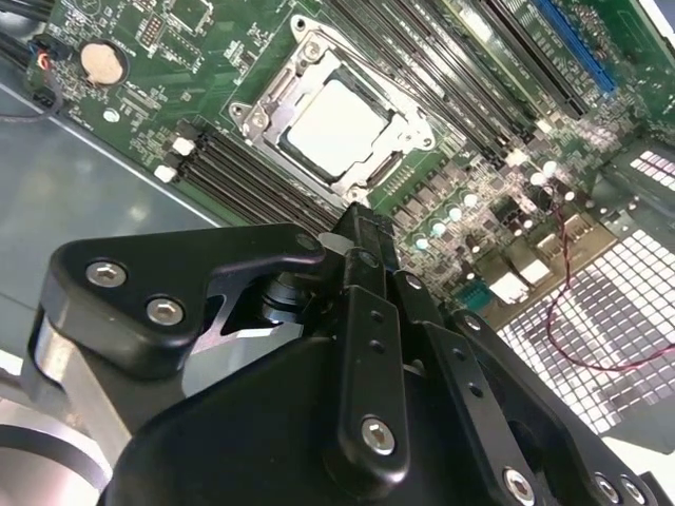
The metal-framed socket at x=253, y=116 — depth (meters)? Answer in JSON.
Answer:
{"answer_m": 0.231}
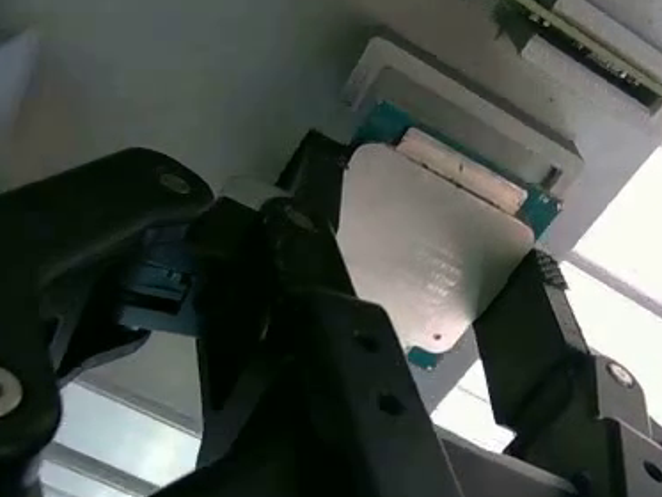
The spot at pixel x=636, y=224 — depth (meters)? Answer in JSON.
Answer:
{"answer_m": 0.185}
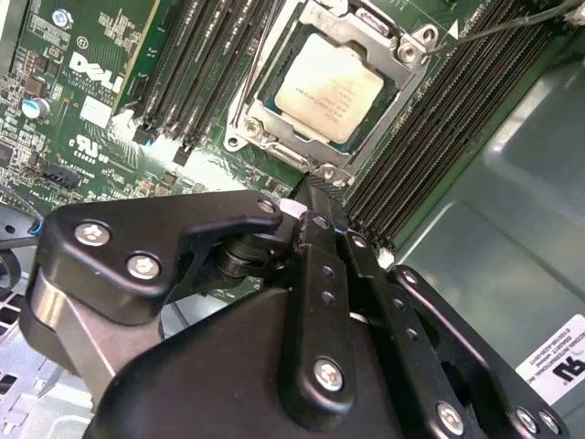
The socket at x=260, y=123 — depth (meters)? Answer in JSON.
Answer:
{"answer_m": 0.184}
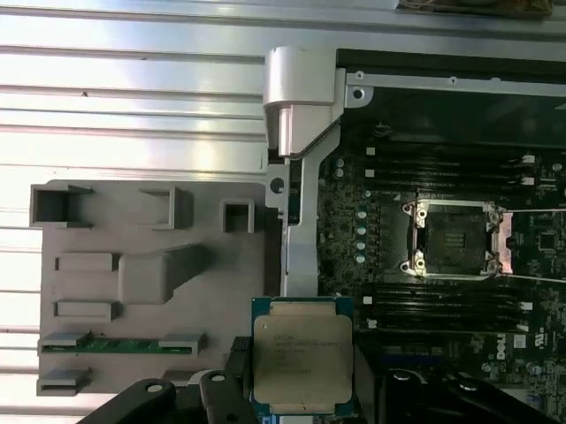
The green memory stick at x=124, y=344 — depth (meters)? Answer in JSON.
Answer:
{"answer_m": 0.330}
